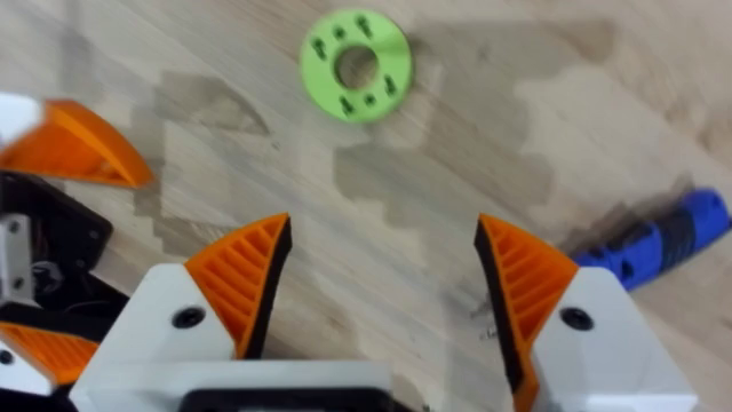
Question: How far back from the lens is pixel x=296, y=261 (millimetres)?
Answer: Pixel x=296, y=261 sits about 415 mm away.

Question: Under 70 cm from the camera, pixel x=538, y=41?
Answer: Yes.

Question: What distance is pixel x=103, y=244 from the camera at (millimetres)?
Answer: 418 mm, roughly.

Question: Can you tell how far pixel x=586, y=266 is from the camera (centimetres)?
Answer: About 34.9 cm.

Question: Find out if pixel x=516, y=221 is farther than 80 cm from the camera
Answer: No.

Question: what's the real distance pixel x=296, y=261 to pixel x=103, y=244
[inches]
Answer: About 7.7 in, straight-line.

